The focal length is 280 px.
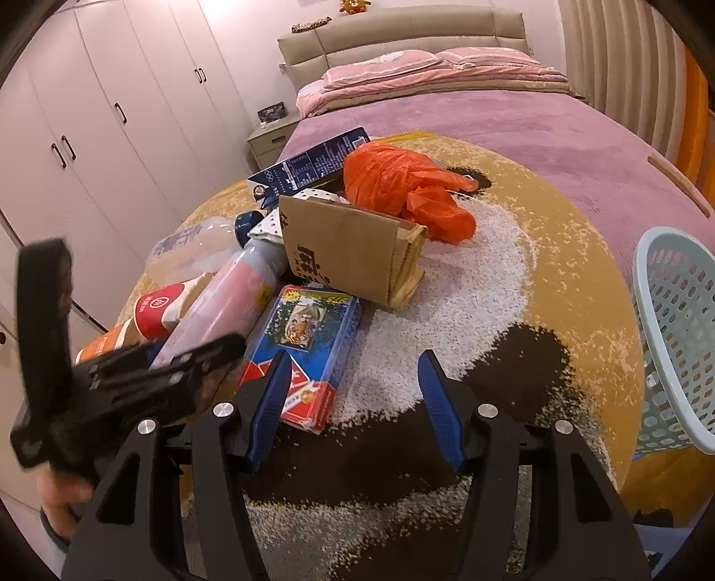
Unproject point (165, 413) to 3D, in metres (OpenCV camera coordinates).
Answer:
(-0.087, 0.056, 0.093)

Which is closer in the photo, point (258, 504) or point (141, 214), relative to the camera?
point (258, 504)

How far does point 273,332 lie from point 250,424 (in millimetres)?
103

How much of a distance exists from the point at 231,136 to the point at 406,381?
2.202 metres

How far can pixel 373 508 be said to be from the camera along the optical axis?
11.1cm

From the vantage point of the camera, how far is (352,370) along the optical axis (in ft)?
0.542

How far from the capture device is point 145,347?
16.0cm

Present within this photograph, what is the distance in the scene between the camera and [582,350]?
124mm

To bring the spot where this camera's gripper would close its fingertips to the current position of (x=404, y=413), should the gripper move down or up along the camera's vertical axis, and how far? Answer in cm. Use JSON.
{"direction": "down", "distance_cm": 3.1}

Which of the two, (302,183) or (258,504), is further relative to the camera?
(302,183)

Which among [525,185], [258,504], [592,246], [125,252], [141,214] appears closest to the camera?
[258,504]

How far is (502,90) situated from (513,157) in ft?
3.232

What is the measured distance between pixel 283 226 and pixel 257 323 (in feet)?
0.237

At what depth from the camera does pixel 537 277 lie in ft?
0.534

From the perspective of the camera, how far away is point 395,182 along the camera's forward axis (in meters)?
0.184

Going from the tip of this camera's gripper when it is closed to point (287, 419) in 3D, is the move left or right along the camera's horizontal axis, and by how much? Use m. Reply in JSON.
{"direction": "left", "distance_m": 0.040}

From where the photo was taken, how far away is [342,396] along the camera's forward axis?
156 millimetres

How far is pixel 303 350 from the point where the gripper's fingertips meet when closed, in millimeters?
45

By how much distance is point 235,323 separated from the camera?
173mm

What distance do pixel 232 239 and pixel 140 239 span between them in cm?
109.6

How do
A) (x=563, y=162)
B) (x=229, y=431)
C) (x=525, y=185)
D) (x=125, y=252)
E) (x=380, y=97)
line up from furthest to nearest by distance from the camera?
(x=380, y=97) → (x=125, y=252) → (x=563, y=162) → (x=525, y=185) → (x=229, y=431)

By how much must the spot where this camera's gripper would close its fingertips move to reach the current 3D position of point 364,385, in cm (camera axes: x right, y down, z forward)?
(0.3, 2.0, 2.7)

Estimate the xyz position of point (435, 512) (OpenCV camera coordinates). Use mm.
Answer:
(39, 112, 101)

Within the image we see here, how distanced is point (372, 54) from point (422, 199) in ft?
6.606

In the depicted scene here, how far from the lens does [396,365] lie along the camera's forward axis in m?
0.159

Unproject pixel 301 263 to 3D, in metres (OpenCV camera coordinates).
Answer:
(-0.036, -0.018, 0.174)

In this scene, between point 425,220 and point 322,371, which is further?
point 425,220
